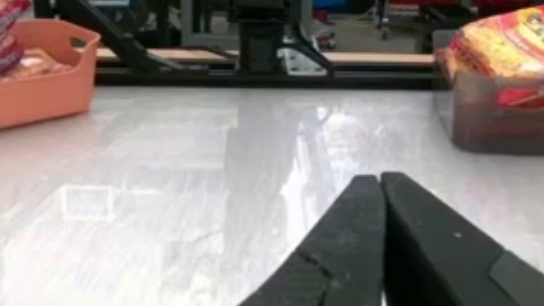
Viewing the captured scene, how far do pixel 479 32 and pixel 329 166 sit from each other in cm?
22.1

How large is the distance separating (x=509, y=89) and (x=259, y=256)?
0.290 meters

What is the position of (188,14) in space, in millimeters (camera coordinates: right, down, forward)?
(-379, -640, 2773)

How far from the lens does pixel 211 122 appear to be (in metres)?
0.641

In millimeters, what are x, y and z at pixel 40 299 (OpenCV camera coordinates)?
(-136, 85, 379)

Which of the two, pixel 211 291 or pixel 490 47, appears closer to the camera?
pixel 211 291

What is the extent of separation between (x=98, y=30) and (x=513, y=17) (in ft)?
1.556

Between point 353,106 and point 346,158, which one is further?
point 353,106

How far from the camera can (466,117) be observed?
575 millimetres

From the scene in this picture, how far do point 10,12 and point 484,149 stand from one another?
0.482m

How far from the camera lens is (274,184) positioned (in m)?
0.513

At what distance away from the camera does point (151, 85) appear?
75.1 cm

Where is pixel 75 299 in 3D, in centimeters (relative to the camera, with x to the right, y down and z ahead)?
(-11.5, 8.6, 37.8)

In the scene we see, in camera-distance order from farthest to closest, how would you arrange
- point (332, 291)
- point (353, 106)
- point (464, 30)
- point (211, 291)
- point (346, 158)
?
1. point (353, 106)
2. point (464, 30)
3. point (346, 158)
4. point (211, 291)
5. point (332, 291)

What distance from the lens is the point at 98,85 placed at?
0.745 meters

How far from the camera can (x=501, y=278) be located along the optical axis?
67mm

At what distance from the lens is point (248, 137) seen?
0.605 metres

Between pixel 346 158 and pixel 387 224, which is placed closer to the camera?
pixel 387 224

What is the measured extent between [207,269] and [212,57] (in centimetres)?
46.3

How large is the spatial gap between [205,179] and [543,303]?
469 millimetres

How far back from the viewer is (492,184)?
0.520 meters

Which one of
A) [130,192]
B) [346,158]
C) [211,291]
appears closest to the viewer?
[211,291]

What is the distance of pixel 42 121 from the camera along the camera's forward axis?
2.080 ft
